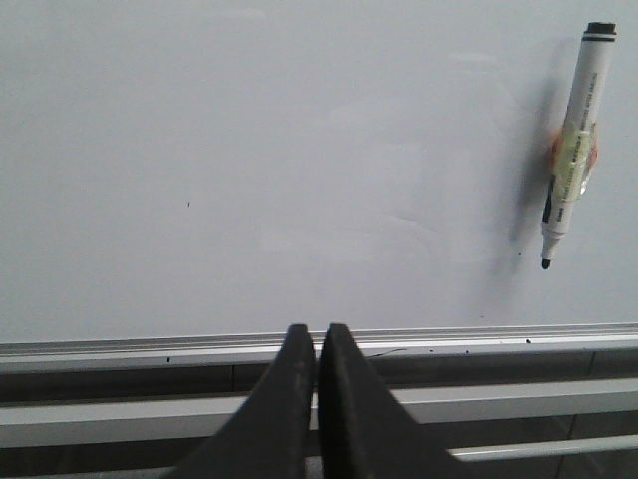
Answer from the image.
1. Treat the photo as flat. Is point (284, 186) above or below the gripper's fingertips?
above
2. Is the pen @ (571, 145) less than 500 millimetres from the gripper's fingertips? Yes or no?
yes
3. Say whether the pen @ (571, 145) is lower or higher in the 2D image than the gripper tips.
higher
